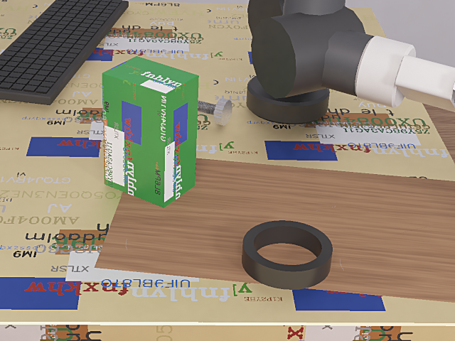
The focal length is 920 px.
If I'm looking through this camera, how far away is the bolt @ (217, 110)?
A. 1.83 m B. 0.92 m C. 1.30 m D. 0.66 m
C
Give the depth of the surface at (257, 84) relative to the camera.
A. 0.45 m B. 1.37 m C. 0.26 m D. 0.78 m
B
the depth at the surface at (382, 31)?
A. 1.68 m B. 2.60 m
A
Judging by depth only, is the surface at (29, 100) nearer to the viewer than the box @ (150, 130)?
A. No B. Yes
A
